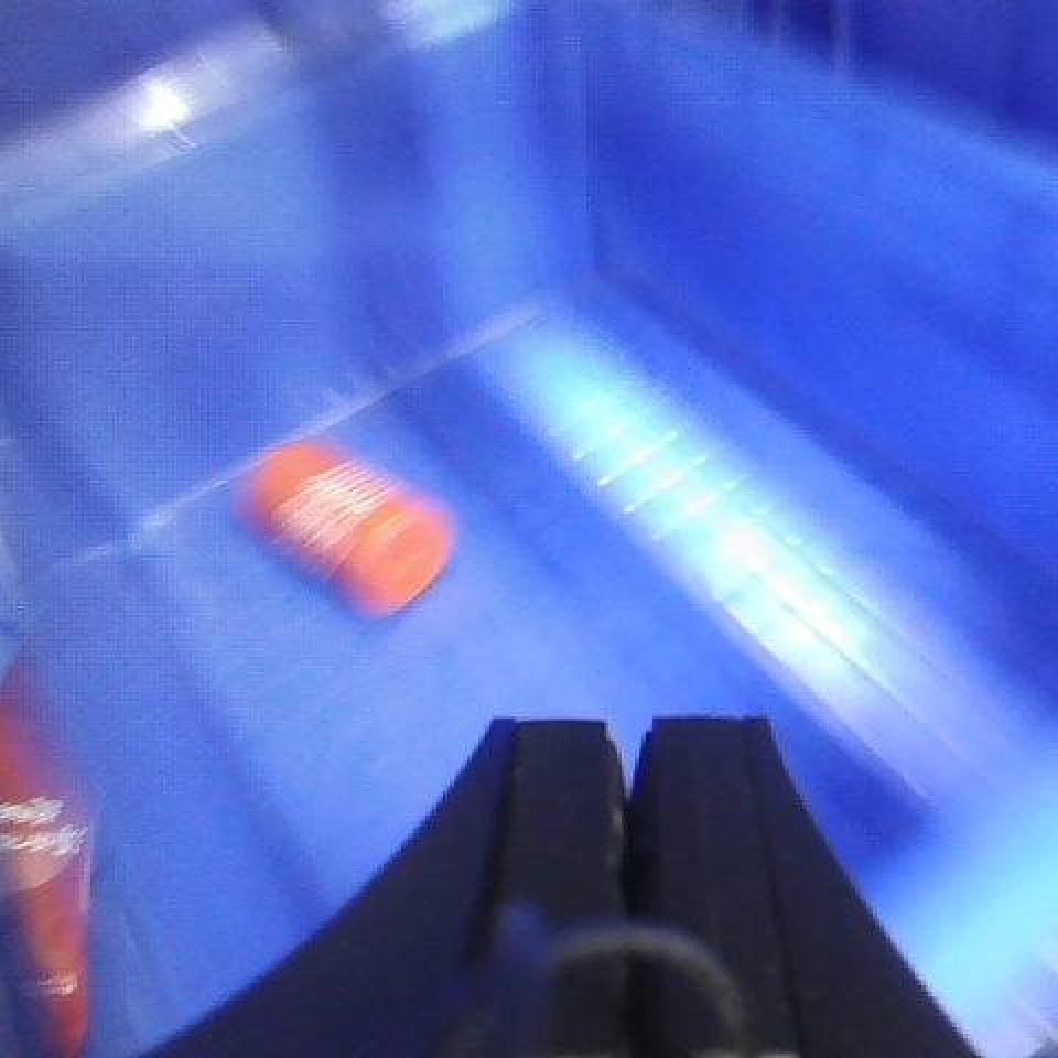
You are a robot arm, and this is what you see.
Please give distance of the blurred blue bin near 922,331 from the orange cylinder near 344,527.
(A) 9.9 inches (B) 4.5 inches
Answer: (A) 9.9 inches
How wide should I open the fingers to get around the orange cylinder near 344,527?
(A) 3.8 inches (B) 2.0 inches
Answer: (B) 2.0 inches
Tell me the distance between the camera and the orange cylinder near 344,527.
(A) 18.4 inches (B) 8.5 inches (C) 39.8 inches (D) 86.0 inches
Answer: (A) 18.4 inches
